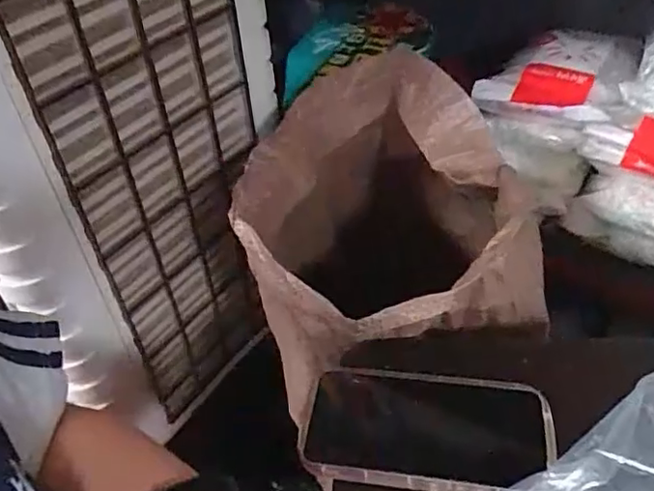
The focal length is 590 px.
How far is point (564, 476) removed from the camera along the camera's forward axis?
0.336 meters

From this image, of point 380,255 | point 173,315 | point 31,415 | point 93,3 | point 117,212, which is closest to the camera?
point 31,415

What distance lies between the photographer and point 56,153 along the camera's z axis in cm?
53.9

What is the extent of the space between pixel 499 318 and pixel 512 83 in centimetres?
42.8

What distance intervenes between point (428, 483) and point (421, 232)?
0.584 meters

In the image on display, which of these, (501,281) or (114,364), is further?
(114,364)

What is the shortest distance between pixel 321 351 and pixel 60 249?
0.275 meters

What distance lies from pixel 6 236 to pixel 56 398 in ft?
0.833

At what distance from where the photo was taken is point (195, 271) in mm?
779

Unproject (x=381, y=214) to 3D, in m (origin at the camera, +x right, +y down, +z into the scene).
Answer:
(0.082, -0.048, 0.905)

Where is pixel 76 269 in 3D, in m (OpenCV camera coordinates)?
(-0.254, 0.024, 0.603)

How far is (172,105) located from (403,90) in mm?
271

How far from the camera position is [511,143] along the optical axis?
0.842 metres

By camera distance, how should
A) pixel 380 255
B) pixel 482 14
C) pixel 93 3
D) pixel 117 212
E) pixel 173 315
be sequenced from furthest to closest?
pixel 482 14, pixel 380 255, pixel 173 315, pixel 117 212, pixel 93 3

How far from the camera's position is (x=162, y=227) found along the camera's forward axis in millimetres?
698

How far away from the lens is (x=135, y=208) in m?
0.660

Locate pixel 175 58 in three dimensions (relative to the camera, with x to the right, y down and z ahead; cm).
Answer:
(-15.9, -19.6, 62.2)

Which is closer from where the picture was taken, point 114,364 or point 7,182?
point 7,182

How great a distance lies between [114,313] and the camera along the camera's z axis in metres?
0.674

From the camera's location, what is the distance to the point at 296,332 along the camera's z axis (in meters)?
0.542

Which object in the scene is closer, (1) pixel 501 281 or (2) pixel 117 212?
(1) pixel 501 281

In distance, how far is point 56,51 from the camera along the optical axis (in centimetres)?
53.3

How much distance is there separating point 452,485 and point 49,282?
1.463 feet
